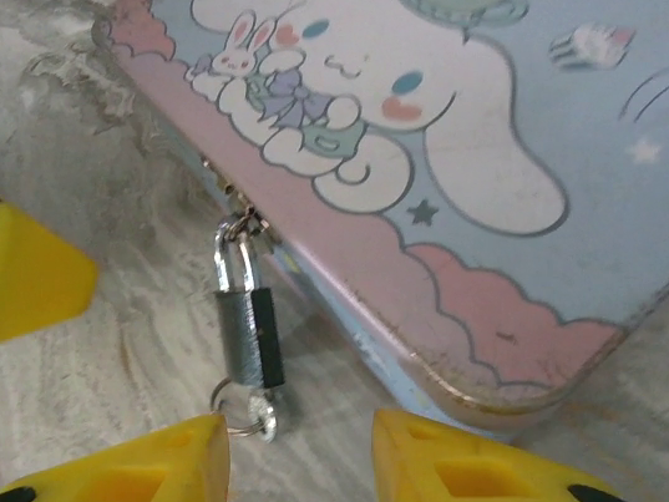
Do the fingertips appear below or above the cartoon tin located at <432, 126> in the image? below
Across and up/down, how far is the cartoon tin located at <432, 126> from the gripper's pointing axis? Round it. right: 3 cm, up: 5 cm
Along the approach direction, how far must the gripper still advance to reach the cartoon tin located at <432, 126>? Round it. 4 cm
